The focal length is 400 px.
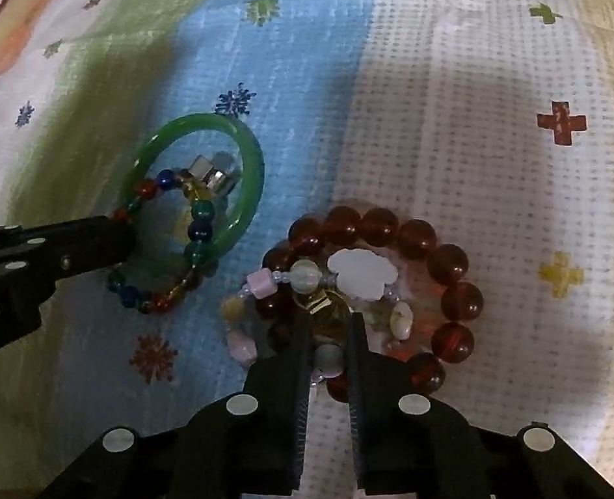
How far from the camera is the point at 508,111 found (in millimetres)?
132

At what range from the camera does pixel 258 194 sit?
15.4 centimetres

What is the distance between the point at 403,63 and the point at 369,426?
139 mm

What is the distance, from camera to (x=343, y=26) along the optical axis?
166mm

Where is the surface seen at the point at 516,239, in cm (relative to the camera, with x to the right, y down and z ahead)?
(6.9, -0.3, 12.1)

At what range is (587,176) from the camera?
11.7cm

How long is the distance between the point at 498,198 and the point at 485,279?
0.03 meters

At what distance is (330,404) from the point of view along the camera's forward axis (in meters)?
0.13

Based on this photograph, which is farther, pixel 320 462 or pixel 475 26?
pixel 475 26

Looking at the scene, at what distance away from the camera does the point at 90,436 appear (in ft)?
0.48

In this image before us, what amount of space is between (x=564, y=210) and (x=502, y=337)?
0.05 meters

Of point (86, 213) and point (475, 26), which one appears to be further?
point (86, 213)

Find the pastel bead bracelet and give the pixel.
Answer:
[317, 307]

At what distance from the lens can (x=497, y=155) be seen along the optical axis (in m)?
0.13

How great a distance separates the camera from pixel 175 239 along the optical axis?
0.16 metres

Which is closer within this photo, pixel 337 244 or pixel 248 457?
pixel 248 457

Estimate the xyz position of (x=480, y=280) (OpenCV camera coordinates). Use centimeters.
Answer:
(5.6, 1.0, 12.1)

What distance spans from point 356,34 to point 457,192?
89mm

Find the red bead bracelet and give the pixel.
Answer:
(401,291)
